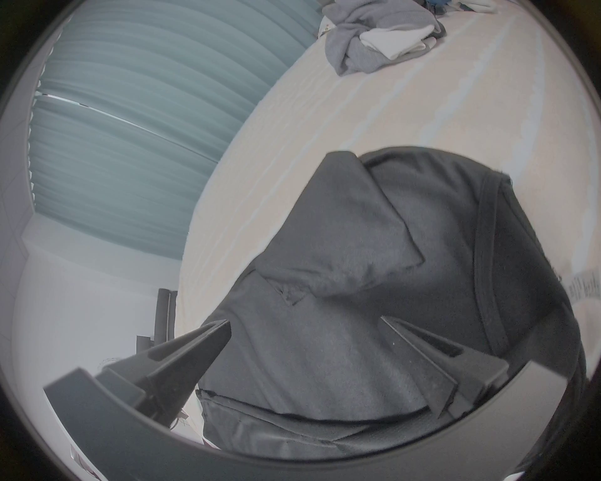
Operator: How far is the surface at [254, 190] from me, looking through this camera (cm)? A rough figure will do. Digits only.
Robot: 32
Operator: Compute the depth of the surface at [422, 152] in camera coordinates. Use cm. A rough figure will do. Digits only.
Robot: 9
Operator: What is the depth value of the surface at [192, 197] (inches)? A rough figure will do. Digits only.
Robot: 56
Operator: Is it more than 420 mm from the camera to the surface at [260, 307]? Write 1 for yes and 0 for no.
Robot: 0
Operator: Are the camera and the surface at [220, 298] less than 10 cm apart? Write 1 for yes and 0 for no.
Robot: 0
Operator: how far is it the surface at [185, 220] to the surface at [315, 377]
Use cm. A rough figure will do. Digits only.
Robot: 201
